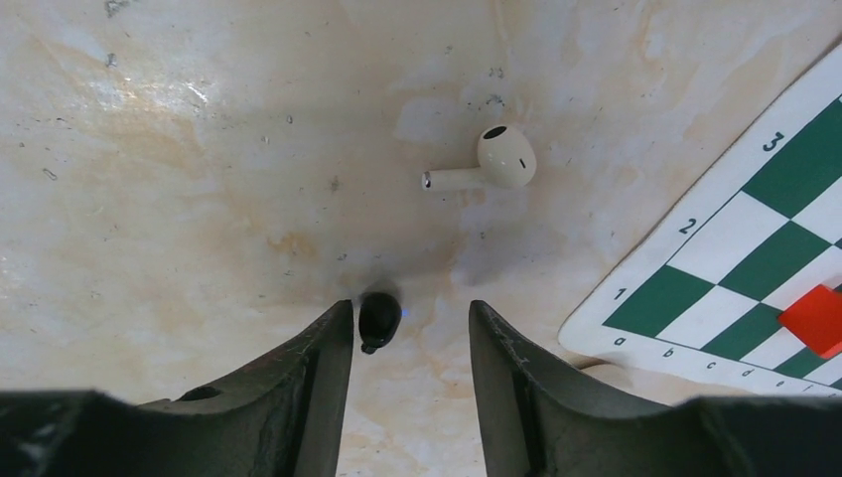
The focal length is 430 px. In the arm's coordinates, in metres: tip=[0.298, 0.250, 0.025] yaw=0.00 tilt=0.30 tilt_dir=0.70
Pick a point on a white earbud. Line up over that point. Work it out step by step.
White earbud: at (506, 168)
Spot straight below the gripper: (406, 287)
Error right in the image ≈ 0.025 m
Error up in the image ≈ 0.052 m
Image right, in the arm's axes = (cos(yaw), sin(yaw)) = (cos(0.00), sin(0.00)) = (1.000, 0.000)
Image up, in the arm's axes = (-sin(yaw), cos(yaw)) = (0.000, 1.000)
Move = error right × image right + error up × image up = 0.025 × (1.000, 0.000) + 0.052 × (0.000, 1.000) = (0.025, 0.052) m
Goal = tip + move = (0.298, 0.250) + (0.025, 0.052) = (0.323, 0.302) m
Distance to move = √(0.025² + 0.052²) = 0.058 m
Lined up to begin with (within 0.02 m)? 0.058 ≥ 0.02, so no
